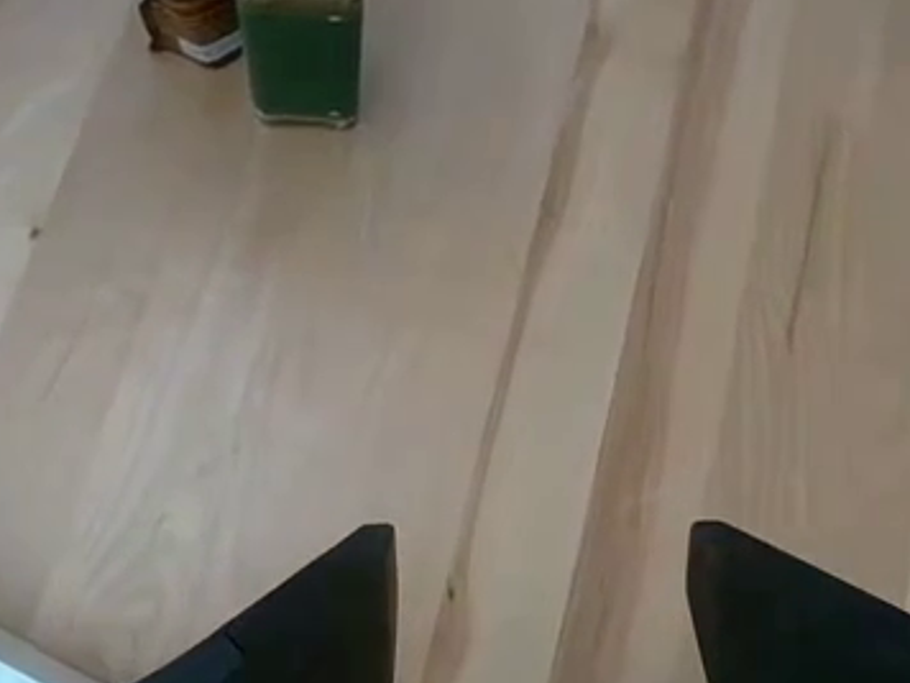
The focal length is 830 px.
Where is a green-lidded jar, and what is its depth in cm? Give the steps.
Position in the image: (310, 52)
Opposite edges: (246, 40), (359, 40)
Size in pixels = 359 - 246 = 113 px
True size ≈ 3.9 cm
Depth = focal length × true size / size in pixels = 830 × 3.9 / 113 = 28.6 cm
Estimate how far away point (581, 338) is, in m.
0.342
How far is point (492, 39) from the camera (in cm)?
36.3
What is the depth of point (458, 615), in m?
0.314
